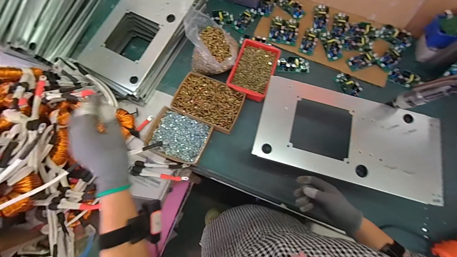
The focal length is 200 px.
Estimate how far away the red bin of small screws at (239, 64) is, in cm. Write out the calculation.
Endpoints: (268, 44), (247, 98)
Physical size ~ 19.7 cm
Apparent size = sqrt((268 - 247)**2 + (98 - 44)**2) = 58 px
Distance from the camera = focal length * physical size / apparent size = 200 * 19.7 / 58 = 67.9 cm
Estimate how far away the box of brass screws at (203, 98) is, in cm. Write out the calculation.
Endpoints: (179, 86), (238, 115)
Physical size ~ 21.6 cm
Apparent size = sqrt((238 - 179)**2 + (115 - 86)**2) = 66 px
Distance from the camera = focal length * physical size / apparent size = 200 * 21.6 / 66 = 65.5 cm
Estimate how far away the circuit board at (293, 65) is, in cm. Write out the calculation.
Endpoints: (277, 64), (309, 65)
Physical size ~ 11.6 cm
Apparent size = sqrt((309 - 277)**2 + (65 - 64)**2) = 32 px
Distance from the camera = focal length * physical size / apparent size = 200 * 11.6 / 32 = 72.5 cm
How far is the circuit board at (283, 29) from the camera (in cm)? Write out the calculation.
Endpoints: (269, 28), (298, 34)
Physical size ~ 11.2 cm
Apparent size = sqrt((298 - 269)**2 + (34 - 28)**2) = 30 px
Distance from the camera = focal length * physical size / apparent size = 200 * 11.2 / 30 = 74.7 cm
